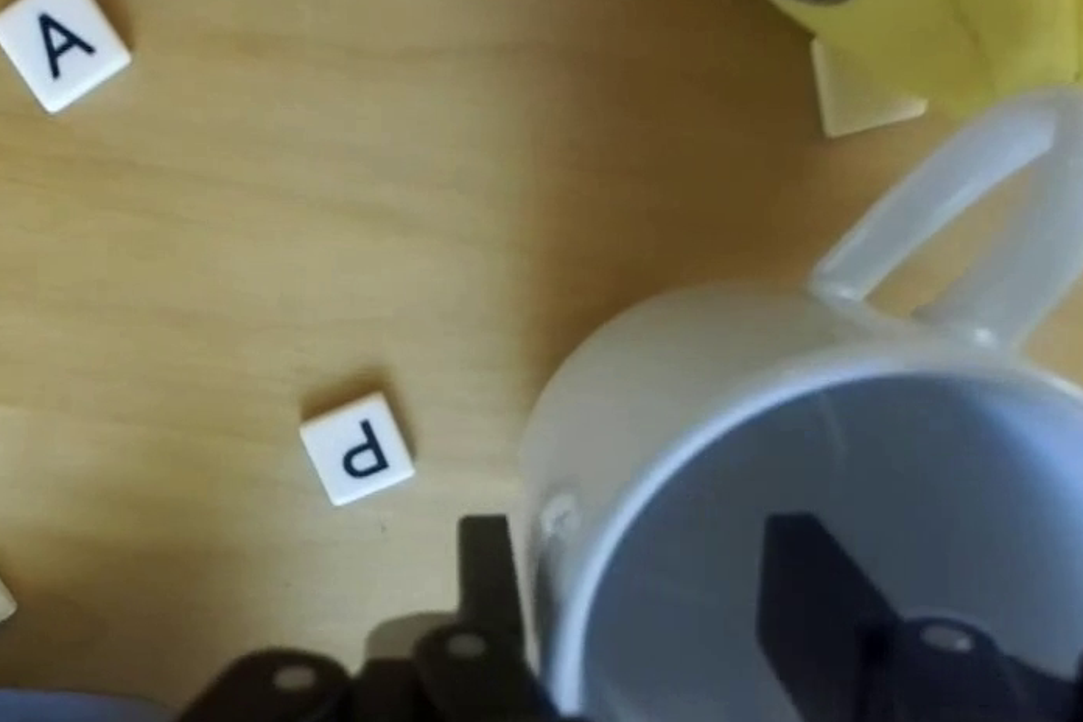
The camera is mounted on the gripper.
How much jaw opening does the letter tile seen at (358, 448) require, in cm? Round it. Just about 2 centimetres.
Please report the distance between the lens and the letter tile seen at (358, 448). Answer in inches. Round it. I'd estimate 9 inches.
